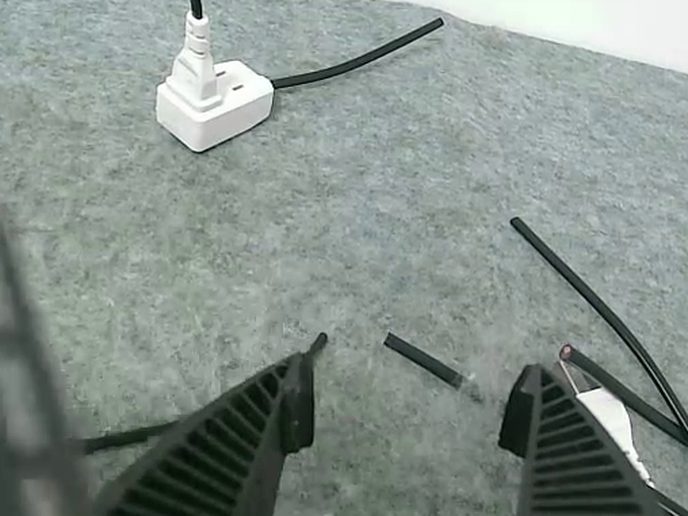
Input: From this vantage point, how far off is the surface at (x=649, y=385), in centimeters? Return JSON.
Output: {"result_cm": 24.5}
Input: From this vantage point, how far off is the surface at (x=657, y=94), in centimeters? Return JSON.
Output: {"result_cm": 40.0}
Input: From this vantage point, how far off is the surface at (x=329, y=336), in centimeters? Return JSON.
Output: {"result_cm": 22.8}
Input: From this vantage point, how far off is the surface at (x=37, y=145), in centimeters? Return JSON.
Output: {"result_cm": 26.1}
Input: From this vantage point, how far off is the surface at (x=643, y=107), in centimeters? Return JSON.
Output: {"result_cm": 38.6}
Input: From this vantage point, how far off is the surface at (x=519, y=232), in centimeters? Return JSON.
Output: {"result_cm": 28.7}
